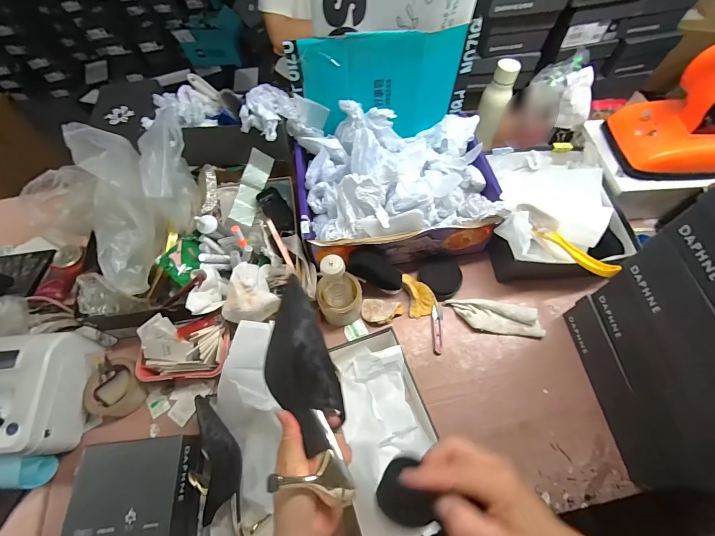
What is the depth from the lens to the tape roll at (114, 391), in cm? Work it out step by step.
Opposite edges: (83, 393), (147, 393)
True span across the line of sight ≈ 12.2 cm
Apparent span = 147 − 83 = 64 px
Focal length ≈ 330 px
Distance from the camera = focal length × true span ÷ apparent span = 330 × 12.2 ÷ 64 = 62.9 cm
